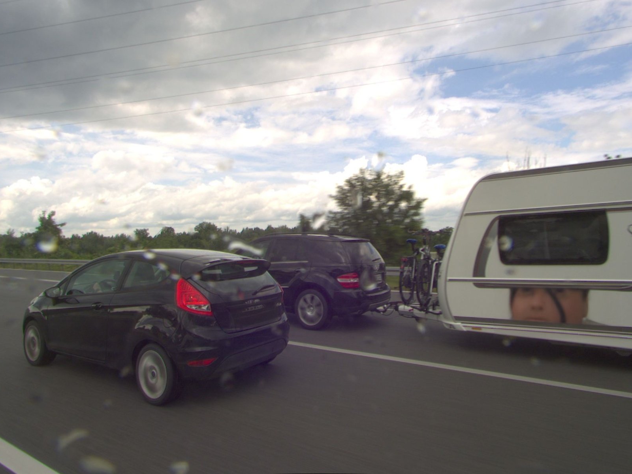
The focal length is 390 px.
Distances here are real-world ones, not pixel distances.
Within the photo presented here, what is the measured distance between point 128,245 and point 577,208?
36.8 m

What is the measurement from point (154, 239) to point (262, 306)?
42478 millimetres

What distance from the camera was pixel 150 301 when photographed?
3859mm

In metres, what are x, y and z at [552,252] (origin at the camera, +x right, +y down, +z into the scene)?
(3.02, 0.19, 4.93)

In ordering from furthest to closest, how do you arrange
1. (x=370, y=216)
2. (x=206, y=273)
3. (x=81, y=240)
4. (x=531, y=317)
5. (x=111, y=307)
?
(x=81, y=240) → (x=370, y=216) → (x=531, y=317) → (x=111, y=307) → (x=206, y=273)

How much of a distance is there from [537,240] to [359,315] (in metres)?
2.91

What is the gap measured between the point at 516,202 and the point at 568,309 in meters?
1.45

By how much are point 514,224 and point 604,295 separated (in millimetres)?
1285

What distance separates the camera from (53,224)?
146 ft

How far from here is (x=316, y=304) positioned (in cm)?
331

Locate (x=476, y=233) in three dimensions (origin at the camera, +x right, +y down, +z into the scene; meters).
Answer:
(2.71, -0.06, 6.55)

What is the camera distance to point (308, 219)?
1008 inches

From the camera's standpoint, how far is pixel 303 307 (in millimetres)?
3232

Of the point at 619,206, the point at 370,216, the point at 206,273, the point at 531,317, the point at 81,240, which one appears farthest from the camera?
the point at 81,240

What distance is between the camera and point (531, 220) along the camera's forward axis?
5.05m

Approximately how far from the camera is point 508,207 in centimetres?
510

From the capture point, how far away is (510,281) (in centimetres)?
516

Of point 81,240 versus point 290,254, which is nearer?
point 290,254

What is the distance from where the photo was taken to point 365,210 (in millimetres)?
19075

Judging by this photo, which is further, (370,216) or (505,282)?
(370,216)

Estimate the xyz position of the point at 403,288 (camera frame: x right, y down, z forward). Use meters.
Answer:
(1.46, 0.84, 6.45)

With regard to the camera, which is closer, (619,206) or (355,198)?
(619,206)

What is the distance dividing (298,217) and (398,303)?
20.2 metres
